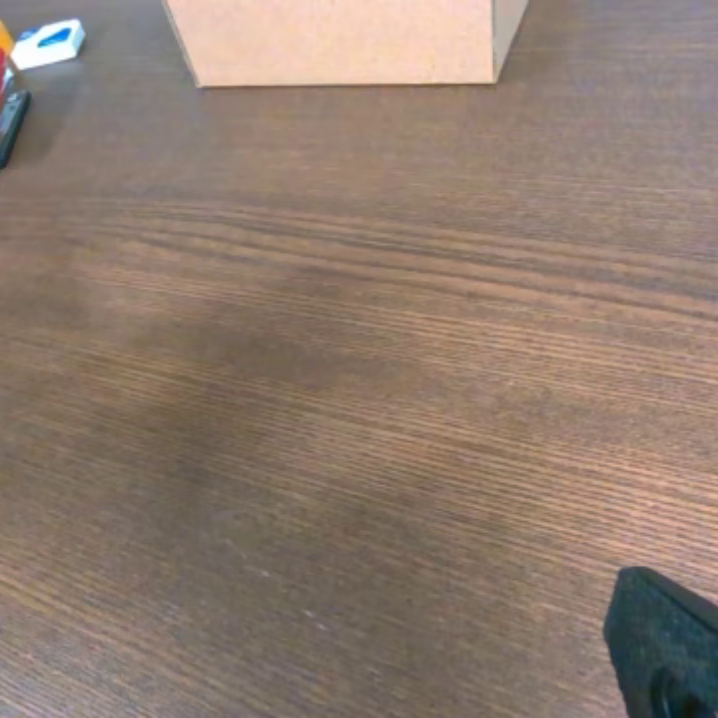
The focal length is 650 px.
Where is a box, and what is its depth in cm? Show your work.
Pixel: (252, 40)
Endpoints: (180, 43), (509, 43)
Size in the image = 509 - 180 = 329 px
True size ≈ 19.6 cm
Distance from the camera = focal length * true size / size in the image = 650 * 19.6 / 329 = 38.7 cm
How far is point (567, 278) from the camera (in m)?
0.258
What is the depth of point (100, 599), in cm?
22.6
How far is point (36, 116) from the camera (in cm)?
45.9
